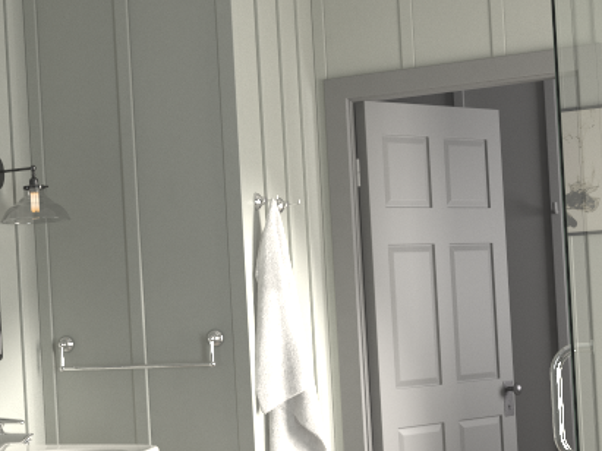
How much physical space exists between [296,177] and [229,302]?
0.82m

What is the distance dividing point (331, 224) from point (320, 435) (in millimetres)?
1121

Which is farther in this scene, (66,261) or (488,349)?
(488,349)

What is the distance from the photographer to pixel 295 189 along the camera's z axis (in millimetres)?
4893

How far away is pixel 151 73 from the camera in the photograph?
4368mm

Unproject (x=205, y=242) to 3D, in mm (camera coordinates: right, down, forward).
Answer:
(-310, 54, 4289)

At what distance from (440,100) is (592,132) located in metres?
4.35

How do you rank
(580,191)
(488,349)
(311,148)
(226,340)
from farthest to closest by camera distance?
1. (488,349)
2. (311,148)
3. (226,340)
4. (580,191)

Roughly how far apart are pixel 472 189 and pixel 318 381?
1.20 m

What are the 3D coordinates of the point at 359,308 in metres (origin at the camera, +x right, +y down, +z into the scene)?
(0.22, 0.33, 5.20)

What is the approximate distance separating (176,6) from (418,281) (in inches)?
65.5

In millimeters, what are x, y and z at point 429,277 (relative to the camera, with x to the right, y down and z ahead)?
(509, 215, 5445)

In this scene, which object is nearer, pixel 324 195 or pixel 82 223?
pixel 82 223

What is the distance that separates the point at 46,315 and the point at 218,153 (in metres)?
0.83

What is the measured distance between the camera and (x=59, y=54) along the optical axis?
447 cm

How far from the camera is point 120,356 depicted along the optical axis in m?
4.35

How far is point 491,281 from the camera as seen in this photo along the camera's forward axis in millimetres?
5718

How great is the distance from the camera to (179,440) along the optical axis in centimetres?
429

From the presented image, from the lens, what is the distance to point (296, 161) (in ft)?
16.2

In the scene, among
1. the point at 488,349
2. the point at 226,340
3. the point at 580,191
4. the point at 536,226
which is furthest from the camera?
the point at 536,226

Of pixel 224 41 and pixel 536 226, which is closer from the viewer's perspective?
pixel 224 41

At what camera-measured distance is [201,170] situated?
14.1 feet

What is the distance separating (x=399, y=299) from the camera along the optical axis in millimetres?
5310
